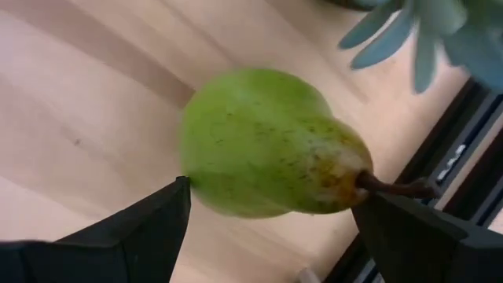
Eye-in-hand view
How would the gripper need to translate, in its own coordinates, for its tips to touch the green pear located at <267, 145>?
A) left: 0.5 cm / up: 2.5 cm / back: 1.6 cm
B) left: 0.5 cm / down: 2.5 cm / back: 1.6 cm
A
